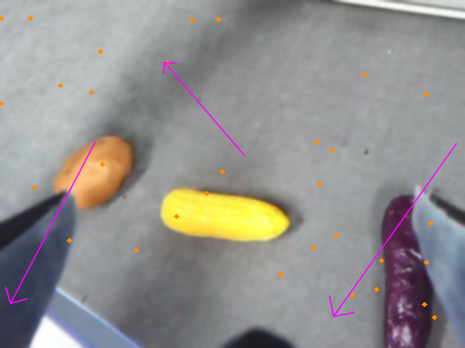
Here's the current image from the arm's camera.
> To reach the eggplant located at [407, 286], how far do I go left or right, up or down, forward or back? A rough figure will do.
12 centimeters right, then 19 centimeters down, then 18 centimeters forward
